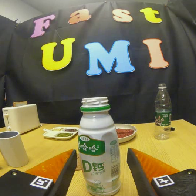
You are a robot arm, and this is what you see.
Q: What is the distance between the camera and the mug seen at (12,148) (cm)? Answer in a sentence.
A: The distance from the camera to the mug seen at (12,148) is 25.0 cm.
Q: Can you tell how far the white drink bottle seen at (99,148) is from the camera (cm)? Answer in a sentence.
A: The white drink bottle seen at (99,148) sits 14.4 cm from the camera.
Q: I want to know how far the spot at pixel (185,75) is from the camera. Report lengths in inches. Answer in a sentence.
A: The spot at pixel (185,75) sits 29.4 in from the camera.
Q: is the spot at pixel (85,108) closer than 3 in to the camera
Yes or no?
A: No.
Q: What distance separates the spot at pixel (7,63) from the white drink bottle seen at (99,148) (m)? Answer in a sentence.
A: In the real scene, the spot at pixel (7,63) and the white drink bottle seen at (99,148) are separated by 1.708 m, point to point.
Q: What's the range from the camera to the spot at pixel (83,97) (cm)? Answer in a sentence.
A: From the viewpoint of this photo, the spot at pixel (83,97) is 94.2 cm away.
